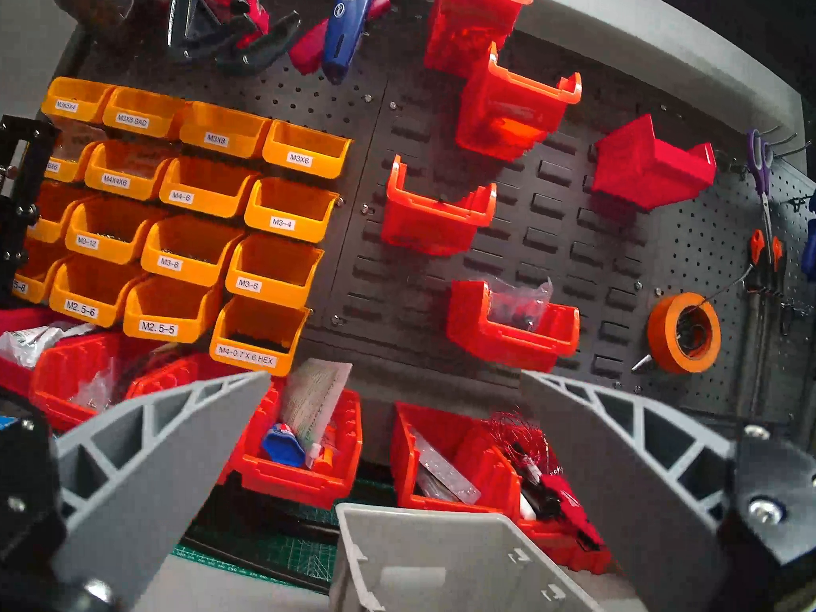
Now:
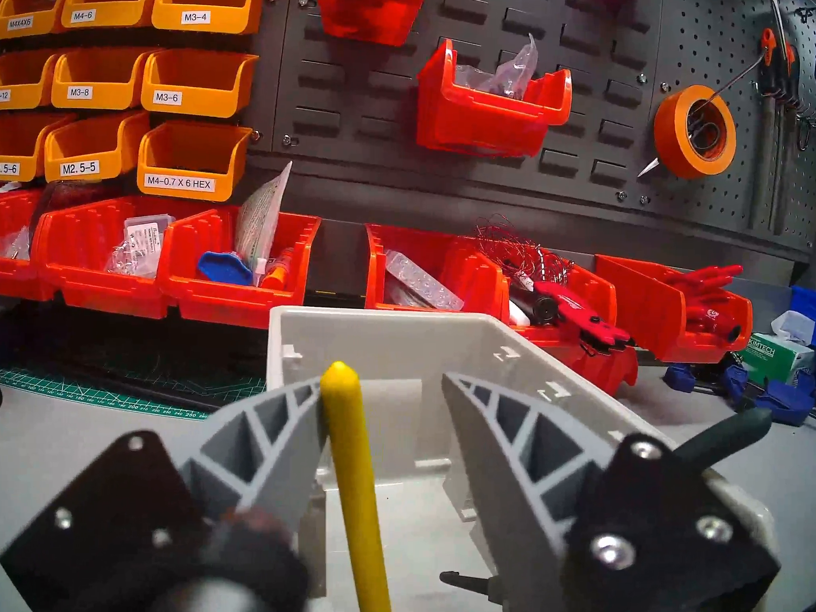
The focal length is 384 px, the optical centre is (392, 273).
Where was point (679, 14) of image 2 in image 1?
[675, 226]
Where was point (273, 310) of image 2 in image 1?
[338, 508]
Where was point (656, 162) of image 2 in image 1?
[649, 357]
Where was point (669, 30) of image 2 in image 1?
[665, 241]
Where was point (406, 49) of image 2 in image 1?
[443, 257]
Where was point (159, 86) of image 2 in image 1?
[242, 273]
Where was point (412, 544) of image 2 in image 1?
out of view
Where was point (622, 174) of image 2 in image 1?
[619, 367]
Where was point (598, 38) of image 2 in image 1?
[603, 252]
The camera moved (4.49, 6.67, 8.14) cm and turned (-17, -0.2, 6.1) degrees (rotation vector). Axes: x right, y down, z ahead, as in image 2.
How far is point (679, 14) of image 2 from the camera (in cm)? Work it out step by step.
In image 1: (675, 226)
Lens distortion: too large to triangulate
Depth by eye ≈ 42.5 cm
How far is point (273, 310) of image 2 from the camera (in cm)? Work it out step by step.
In image 1: (338, 508)
Lens distortion: too large to triangulate
Depth by eye ≈ 21.9 cm
